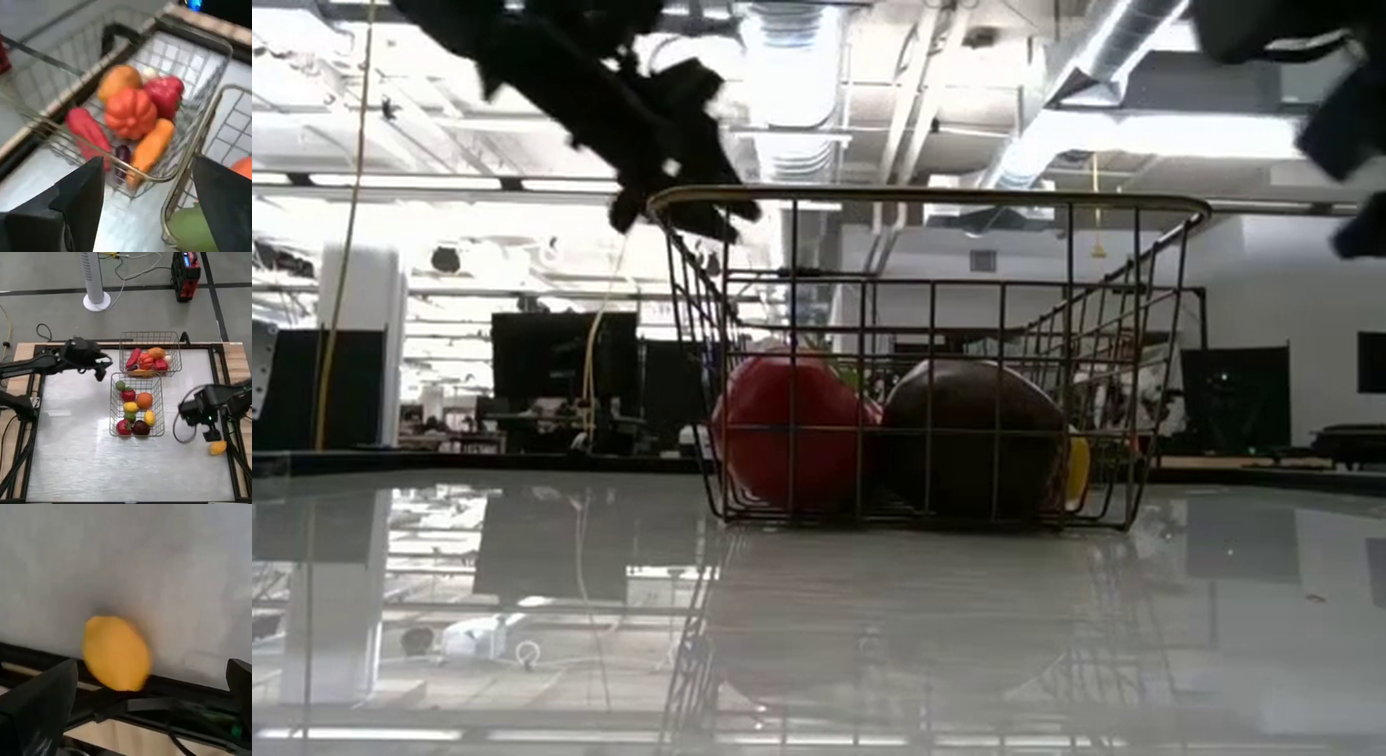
You point straight at the black frame rail at pixel (184, 688) after moving 4 cm to the right and 8 cm down.
The camera is separated from the black frame rail at pixel (184, 688) by 24 cm.
